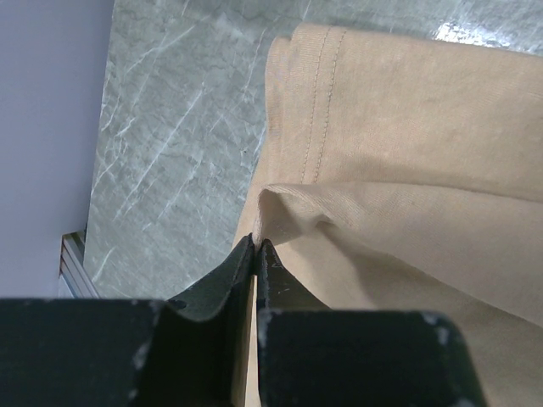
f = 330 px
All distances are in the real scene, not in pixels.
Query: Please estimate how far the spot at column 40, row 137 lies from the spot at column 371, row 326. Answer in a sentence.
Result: Going straight from the spot at column 40, row 137 to the spot at column 371, row 326 covers 413 millimetres.
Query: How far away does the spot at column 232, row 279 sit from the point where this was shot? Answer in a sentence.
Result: The spot at column 232, row 279 has a depth from the camera of 95 millimetres.
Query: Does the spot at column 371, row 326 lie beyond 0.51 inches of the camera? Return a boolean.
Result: true
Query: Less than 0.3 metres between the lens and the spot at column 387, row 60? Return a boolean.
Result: true
